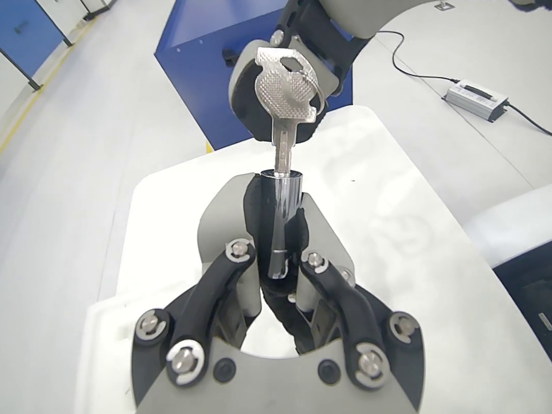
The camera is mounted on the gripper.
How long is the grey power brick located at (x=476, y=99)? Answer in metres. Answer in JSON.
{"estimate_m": 0.285}
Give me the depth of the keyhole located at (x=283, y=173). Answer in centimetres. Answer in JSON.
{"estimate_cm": 11.4}
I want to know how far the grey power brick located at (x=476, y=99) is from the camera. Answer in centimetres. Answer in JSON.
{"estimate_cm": 119.5}
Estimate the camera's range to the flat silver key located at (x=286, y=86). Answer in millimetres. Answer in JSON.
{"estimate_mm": 101}
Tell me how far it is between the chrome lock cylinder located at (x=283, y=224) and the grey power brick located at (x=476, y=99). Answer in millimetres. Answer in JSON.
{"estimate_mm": 1557}
